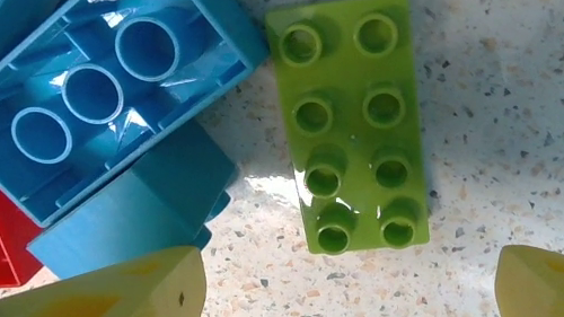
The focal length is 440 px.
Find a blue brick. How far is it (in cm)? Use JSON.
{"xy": [68, 117], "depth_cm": 9.4}
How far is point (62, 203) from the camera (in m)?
0.096
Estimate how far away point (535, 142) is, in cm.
11.3
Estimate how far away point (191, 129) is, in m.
0.110
